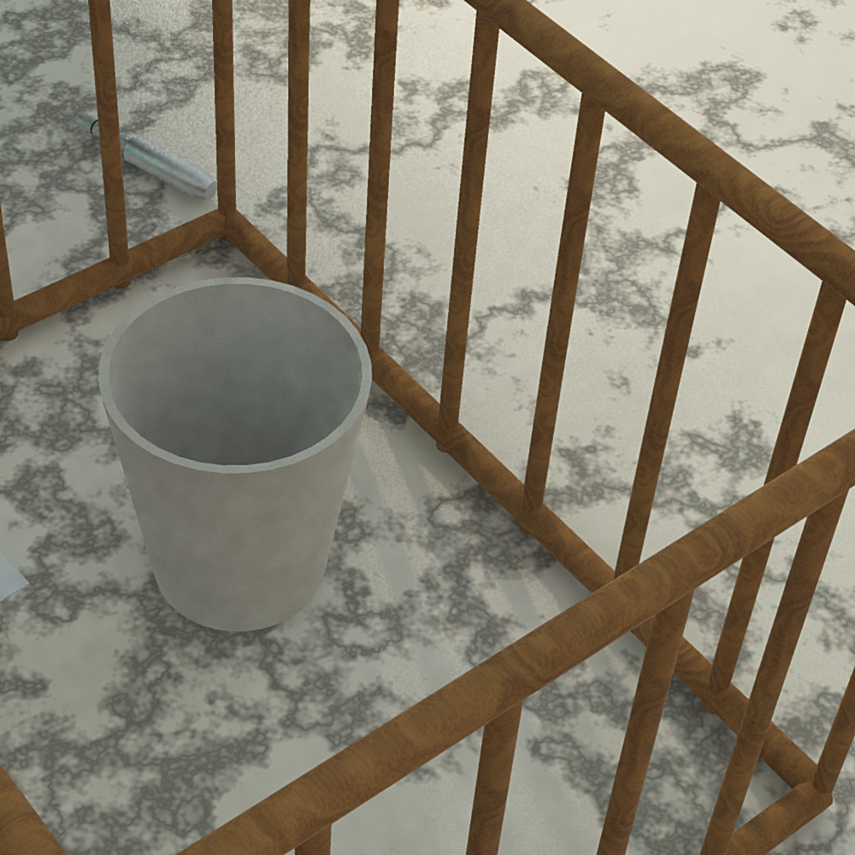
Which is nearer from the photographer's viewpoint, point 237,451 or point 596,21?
point 237,451

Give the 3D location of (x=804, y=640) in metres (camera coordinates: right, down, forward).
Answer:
(0.127, 0.072, 0.651)

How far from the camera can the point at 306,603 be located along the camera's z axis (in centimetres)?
64.6

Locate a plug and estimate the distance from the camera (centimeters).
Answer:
(159,162), 78.1 centimeters

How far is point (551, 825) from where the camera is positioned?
597 mm

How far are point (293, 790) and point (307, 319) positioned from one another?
10.54 inches

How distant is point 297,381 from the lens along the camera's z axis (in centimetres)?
63.4

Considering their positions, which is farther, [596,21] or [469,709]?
[596,21]

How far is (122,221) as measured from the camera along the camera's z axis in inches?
28.37

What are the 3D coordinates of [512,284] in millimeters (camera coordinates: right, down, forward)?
(33, -56, 760)

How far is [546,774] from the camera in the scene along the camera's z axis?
0.609m

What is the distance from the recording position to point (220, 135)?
729mm

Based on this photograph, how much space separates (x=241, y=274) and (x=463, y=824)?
0.841 feet

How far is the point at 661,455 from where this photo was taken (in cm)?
59.1

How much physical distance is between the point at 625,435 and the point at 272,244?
157mm

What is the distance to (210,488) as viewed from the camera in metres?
0.568

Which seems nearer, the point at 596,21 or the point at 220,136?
the point at 220,136

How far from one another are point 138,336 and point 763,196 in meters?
0.210
